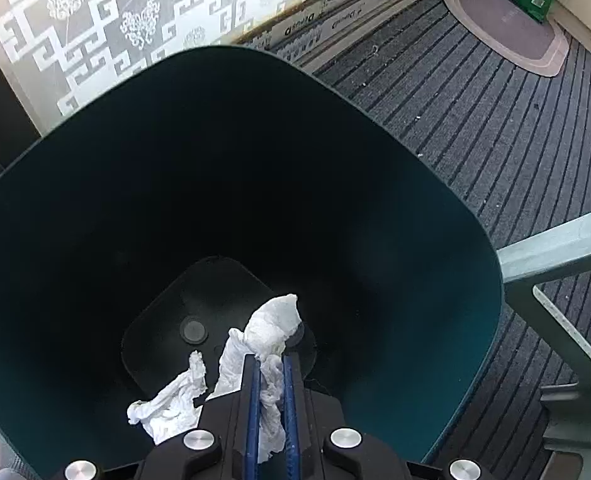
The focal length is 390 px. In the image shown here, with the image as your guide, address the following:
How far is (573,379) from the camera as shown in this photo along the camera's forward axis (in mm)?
458

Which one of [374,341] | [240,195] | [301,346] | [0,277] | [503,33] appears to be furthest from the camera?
[503,33]

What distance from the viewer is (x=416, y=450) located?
0.460 ft

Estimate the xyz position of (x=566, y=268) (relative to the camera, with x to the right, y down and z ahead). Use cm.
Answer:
(15.8, 1.4, 18.4)

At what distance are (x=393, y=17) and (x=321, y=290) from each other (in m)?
0.62

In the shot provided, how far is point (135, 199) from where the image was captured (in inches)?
9.69

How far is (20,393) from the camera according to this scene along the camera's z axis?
0.459ft

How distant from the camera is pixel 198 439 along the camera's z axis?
0.07 metres

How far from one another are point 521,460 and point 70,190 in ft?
1.96

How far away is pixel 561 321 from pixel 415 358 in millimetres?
213

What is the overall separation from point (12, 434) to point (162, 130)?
0.18m

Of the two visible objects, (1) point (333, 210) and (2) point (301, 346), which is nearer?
(1) point (333, 210)

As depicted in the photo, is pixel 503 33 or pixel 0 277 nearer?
pixel 0 277

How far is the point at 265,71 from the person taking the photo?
0.655 feet

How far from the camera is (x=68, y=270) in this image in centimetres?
22.9

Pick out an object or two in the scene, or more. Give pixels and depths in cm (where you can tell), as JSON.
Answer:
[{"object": "bin", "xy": [33, 229], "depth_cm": 17.6}, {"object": "crumpled tissue", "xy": [272, 335]}]

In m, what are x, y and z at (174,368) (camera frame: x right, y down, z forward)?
(-0.127, 0.135, 0.377)

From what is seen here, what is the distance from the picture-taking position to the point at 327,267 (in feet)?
1.04
